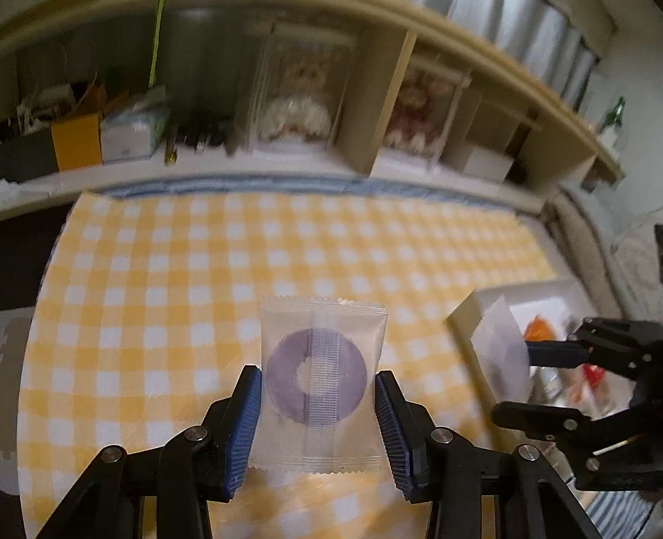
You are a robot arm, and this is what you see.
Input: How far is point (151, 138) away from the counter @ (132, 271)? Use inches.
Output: 9.8
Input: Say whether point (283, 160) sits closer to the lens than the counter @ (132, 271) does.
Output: No
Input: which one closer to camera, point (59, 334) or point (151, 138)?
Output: point (59, 334)
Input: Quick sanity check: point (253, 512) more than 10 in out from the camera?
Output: No
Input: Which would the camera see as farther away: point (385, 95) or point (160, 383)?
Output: point (385, 95)
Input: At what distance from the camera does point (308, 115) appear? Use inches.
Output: 16.5
